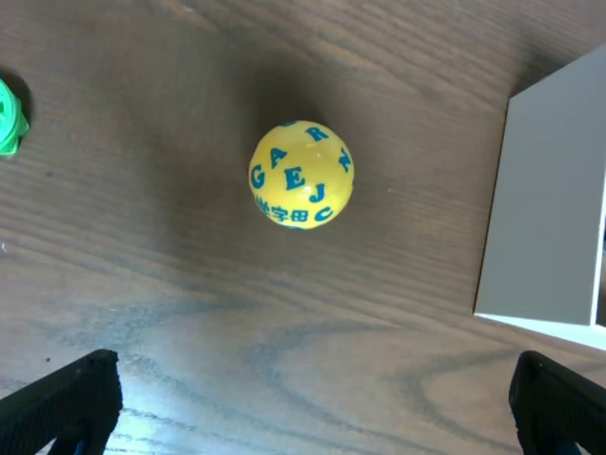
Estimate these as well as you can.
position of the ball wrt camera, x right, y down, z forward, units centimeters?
-0.4, -3.4, 22.7
